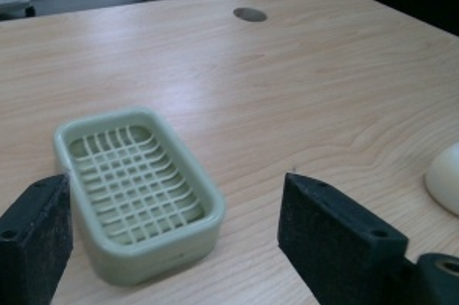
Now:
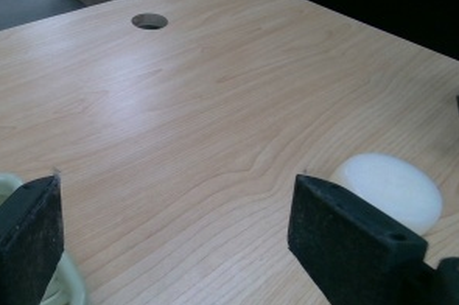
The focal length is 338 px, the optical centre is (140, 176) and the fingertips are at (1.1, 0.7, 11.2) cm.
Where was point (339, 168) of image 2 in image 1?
[438, 158]
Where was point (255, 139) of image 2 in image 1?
[355, 122]
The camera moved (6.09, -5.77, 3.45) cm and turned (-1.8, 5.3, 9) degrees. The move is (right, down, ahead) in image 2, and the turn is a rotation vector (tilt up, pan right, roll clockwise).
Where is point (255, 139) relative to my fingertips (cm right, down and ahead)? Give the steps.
Same point in image 1: (355, 122)
Lens distortion: small
With the camera's turn undone = (355, 122) rotated by (1.8, -5.3, -9) degrees = (304, 85)
Shift in y = 85 − 139 = -54 px
Pixels from centre = 85 − 176 = -91 px
Depth = (focal length × move down − pixels from centre × move ahead) ÷ shift = (338 × (-5.77) − (-91) × 3.45) ÷ (-54) = (-1950.26 − (-313.95)) ÷ (-54) = -1636.31 ÷ (-54) = 30.3 cm
Right of the camera ≈ 10.5 cm
Down from the camera ≈ -3.4 cm
Offset = (right, down, depth) − fingertips = (10.5, -3.4, 30.3) − (1.1, 0.7, 11.2) = (9.4, -4.1, 19.1) cm
Between the fingers? no
